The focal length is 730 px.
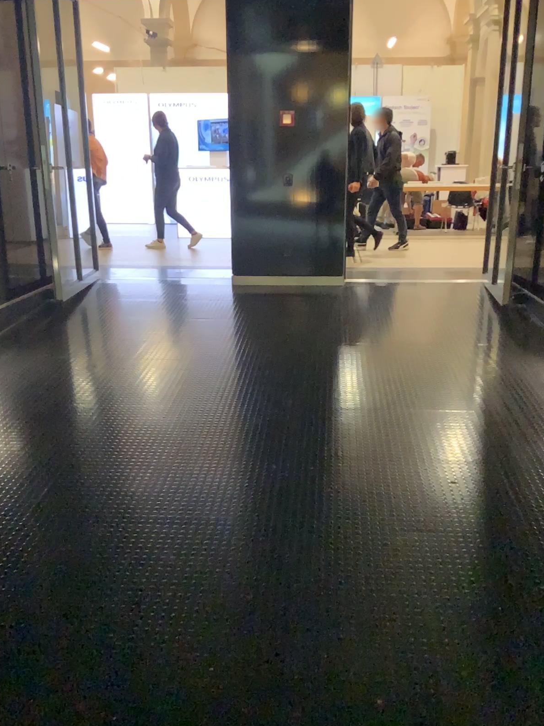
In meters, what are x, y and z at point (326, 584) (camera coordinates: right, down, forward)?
(0.19, 0.76, 2.47)

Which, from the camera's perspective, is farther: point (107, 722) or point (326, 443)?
point (326, 443)

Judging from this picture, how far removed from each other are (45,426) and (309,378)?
1534 millimetres

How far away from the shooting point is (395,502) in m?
2.99

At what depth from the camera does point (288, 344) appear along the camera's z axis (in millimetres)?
4991

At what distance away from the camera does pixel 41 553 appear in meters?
2.66

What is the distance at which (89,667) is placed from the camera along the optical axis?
2.11 m

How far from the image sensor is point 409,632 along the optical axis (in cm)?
223

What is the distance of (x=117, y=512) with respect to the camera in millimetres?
2945

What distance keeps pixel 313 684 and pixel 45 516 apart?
54.6 inches

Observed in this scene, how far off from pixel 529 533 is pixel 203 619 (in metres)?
1.29

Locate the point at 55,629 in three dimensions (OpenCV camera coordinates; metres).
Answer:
(-0.68, 0.83, 2.27)

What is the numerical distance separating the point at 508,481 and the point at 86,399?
7.62 ft

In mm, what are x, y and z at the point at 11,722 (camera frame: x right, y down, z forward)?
(-691, 951, 1912)

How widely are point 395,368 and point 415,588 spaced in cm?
222

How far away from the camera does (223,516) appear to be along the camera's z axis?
2.91 metres

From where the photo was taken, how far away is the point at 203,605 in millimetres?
2371

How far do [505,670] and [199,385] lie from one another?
2626 millimetres

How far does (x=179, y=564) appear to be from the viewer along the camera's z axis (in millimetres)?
2596
